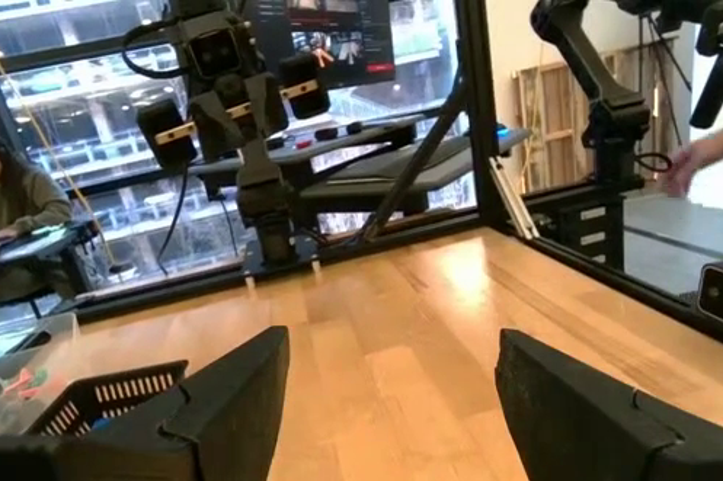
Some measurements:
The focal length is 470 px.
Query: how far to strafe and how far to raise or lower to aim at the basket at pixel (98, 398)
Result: 24.2 cm to the left, 20.9 cm down
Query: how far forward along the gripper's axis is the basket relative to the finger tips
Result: ~26.9 cm
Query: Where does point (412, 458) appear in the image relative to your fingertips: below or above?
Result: below
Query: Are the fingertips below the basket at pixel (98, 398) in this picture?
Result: no
